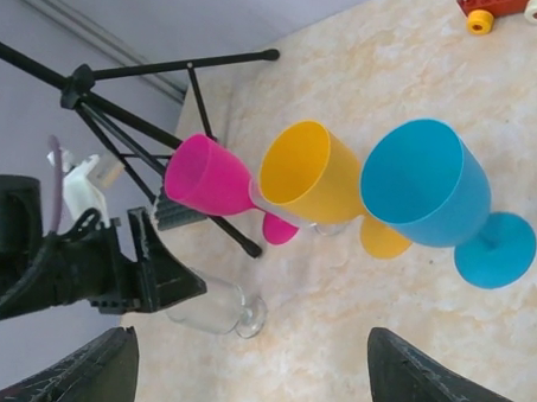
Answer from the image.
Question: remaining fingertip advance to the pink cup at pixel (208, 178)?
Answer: The pink cup at pixel (208, 178) is 14.0 in ahead.

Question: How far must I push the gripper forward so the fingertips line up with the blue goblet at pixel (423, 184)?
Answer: Estimated 9.3 in.

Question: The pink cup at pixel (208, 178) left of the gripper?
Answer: Yes

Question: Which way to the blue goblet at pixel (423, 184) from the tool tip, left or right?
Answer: Right, as far as I can tell.

